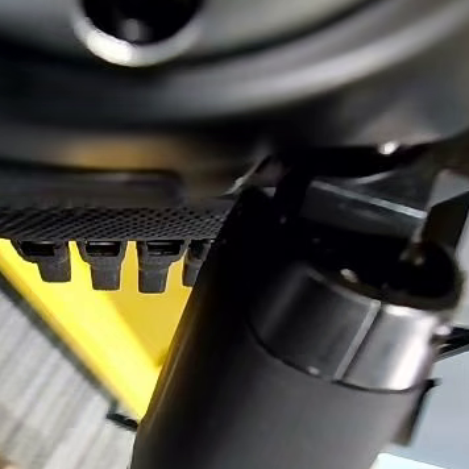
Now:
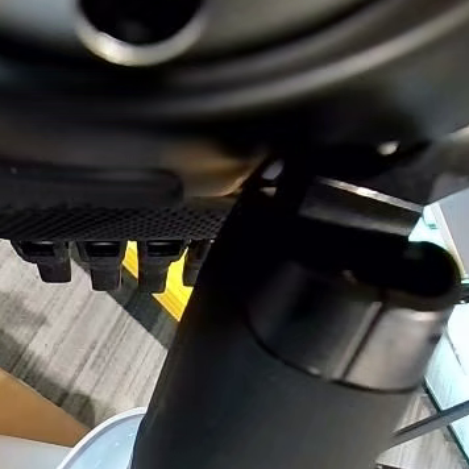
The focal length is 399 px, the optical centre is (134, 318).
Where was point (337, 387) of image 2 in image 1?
on the gripper
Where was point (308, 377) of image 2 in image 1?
on the gripper
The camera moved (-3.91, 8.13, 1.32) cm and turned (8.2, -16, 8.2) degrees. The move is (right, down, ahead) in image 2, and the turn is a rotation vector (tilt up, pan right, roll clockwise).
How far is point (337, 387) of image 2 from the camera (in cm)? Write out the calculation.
Match in image 1: it moves with the camera, so can't triangulate
Depth ~ 7.1 cm
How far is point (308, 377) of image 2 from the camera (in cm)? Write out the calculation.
Match in image 1: it moves with the camera, so can't triangulate
Depth ~ 7.1 cm
